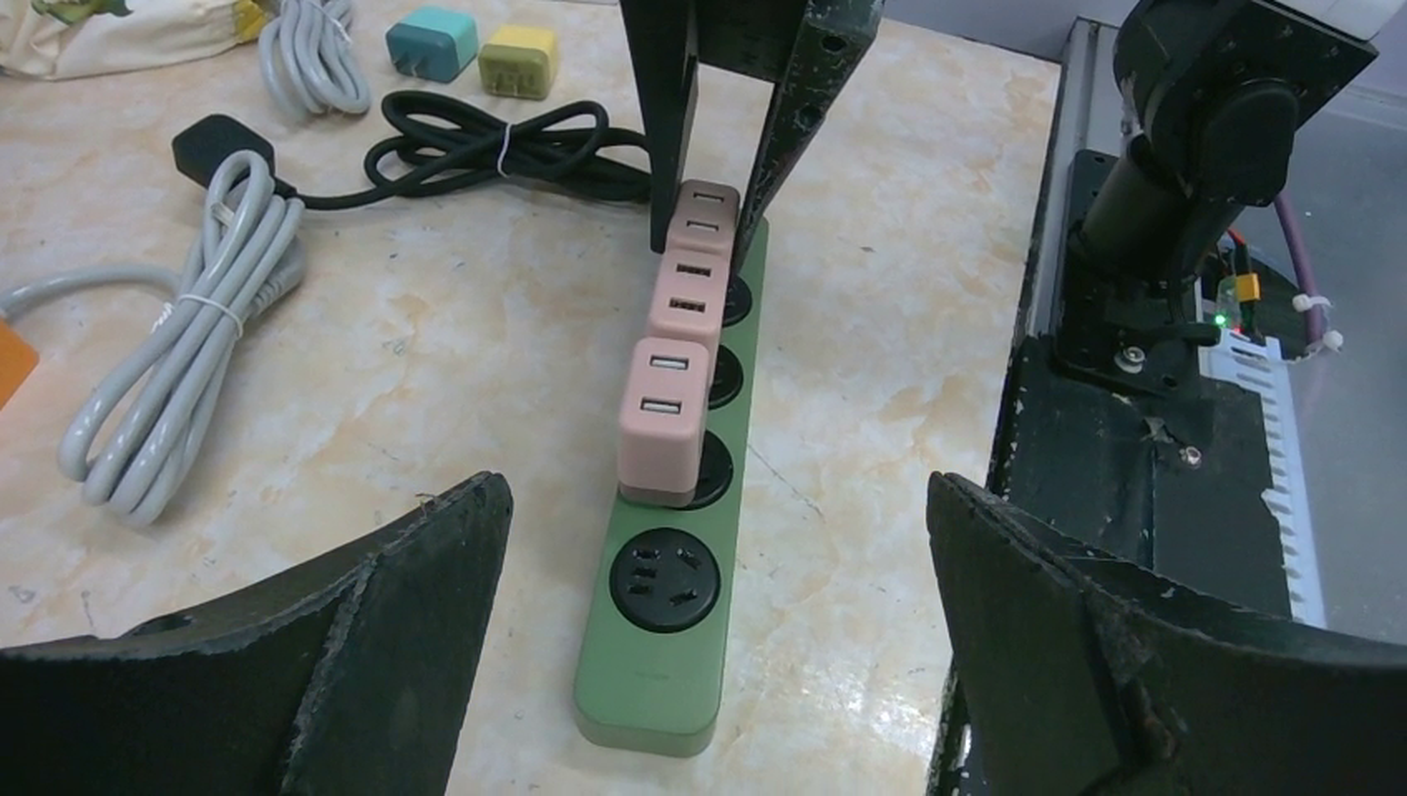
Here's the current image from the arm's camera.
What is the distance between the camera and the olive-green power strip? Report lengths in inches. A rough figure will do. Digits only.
9
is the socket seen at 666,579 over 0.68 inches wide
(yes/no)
yes
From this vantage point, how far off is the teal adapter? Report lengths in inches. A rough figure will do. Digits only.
17
